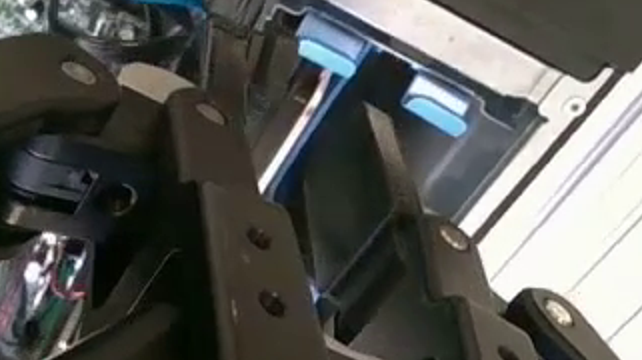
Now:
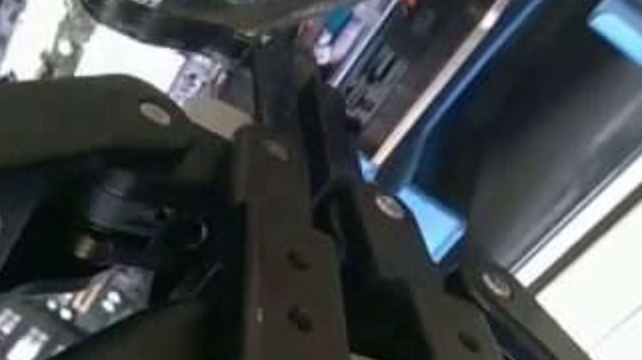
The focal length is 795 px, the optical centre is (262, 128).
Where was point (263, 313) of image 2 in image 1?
on the gripper
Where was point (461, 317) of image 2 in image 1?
on the gripper
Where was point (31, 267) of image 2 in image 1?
on the gripper
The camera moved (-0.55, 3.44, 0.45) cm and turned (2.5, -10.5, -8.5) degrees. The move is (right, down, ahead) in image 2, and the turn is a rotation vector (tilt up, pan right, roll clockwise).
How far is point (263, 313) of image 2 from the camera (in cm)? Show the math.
Match in image 1: it moves with the camera, so can't triangulate
Depth by eye ≈ 8.2 cm
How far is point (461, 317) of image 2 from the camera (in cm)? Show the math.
Match in image 1: it moves with the camera, so can't triangulate
Depth by eye ≈ 9.7 cm
